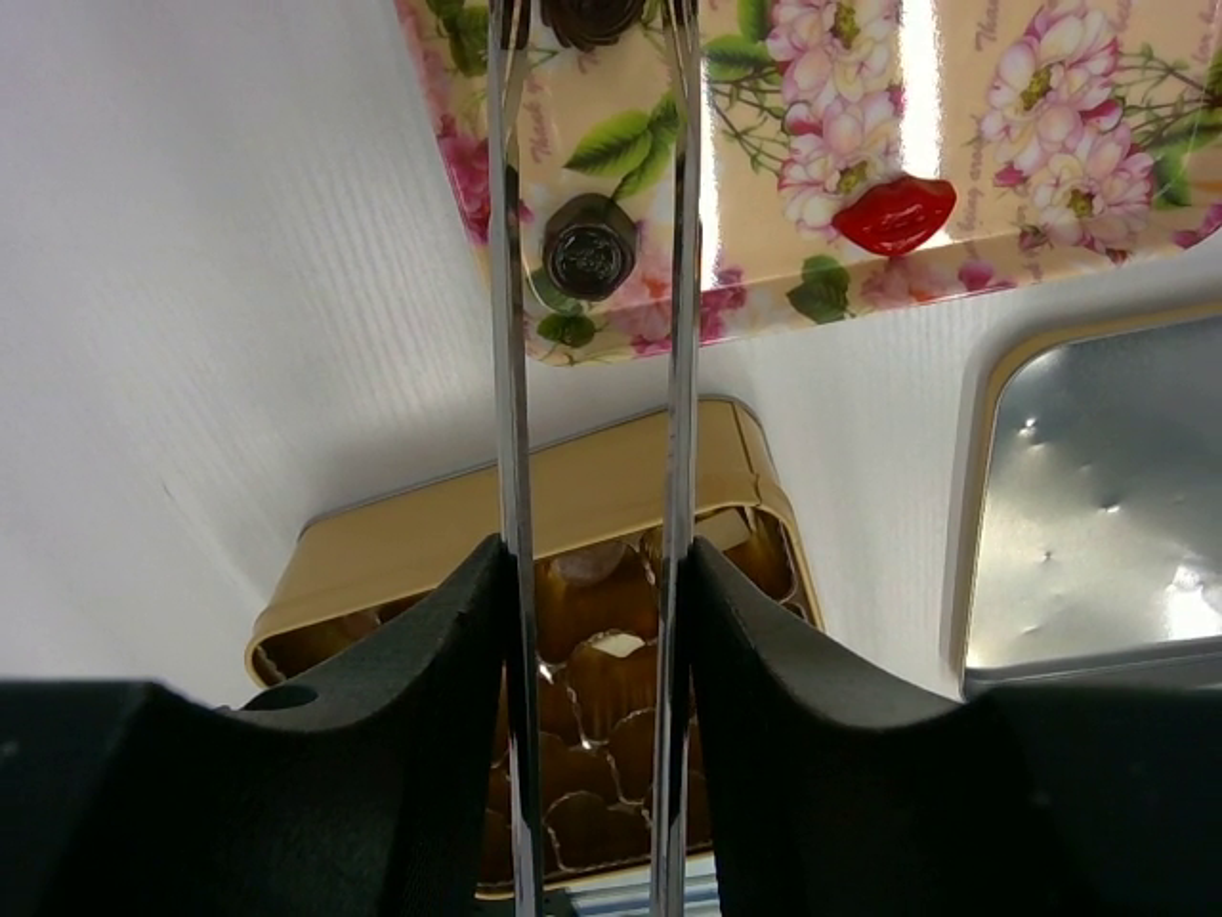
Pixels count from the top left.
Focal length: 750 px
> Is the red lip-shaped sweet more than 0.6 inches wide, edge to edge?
Yes
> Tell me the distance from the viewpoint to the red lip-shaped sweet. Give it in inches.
About 8.2 inches
